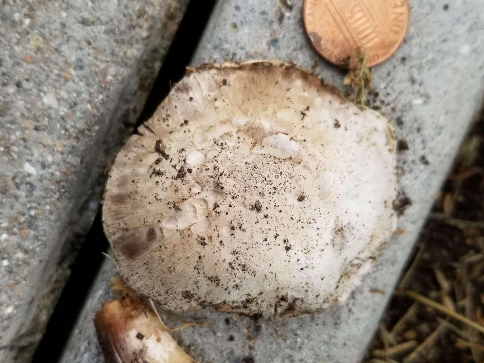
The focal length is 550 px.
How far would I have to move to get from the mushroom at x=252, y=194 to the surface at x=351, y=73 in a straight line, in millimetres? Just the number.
37
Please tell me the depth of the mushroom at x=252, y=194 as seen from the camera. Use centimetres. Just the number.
10
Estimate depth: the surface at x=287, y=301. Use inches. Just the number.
4
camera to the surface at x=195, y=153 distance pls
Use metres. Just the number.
0.10
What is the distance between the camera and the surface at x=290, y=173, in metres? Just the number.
0.10
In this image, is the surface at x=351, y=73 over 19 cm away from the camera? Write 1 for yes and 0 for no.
0
